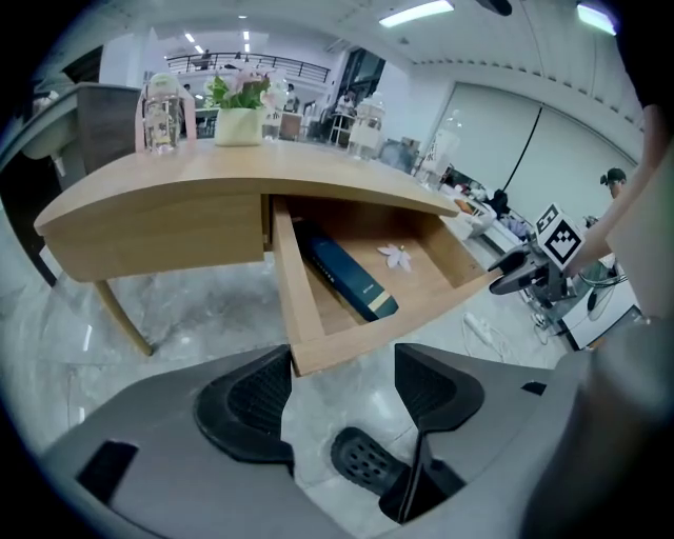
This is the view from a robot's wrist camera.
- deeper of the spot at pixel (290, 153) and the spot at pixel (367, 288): spot at pixel (290, 153)
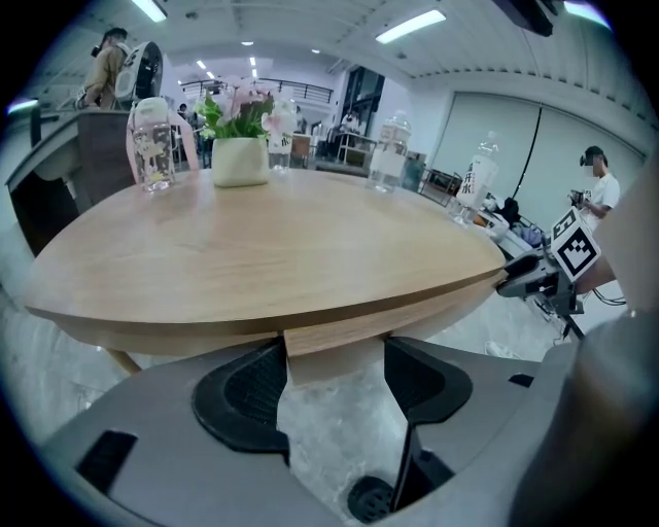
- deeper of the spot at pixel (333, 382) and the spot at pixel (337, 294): spot at pixel (333, 382)
